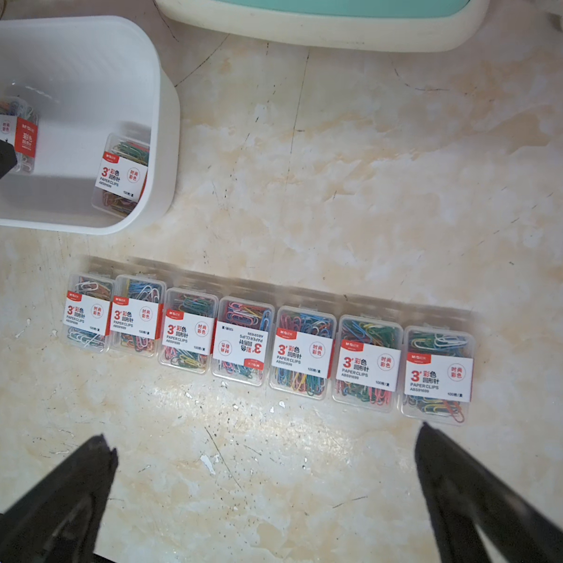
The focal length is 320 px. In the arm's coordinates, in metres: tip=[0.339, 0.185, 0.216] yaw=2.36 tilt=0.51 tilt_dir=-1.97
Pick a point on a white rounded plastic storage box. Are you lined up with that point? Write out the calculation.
White rounded plastic storage box: pixel (82, 67)
Spot straight below the gripper: (308, 338)
Error right in the image ≈ -0.224 m
Error up in the image ≈ 0.240 m
Image right, in the arm's axes = (cos(yaw), sin(yaw)) = (cos(2.36), sin(2.36)) = (-0.710, 0.704)
Image up, in the arm's axes = (-sin(yaw), cos(yaw)) = (-0.704, -0.710)
Move = error right × image right + error up × image up = -0.224 × (-0.710, 0.704) + 0.240 × (-0.704, -0.710) = (-0.010, -0.328) m
Goal = tip + move = (0.339, 0.185) + (-0.010, -0.328) = (0.329, -0.143) m
Distance to move = √((-0.010)² + (-0.328)²) = 0.328 m
Lined up (within 0.02 m)? 0.328 ≥ 0.02, so no
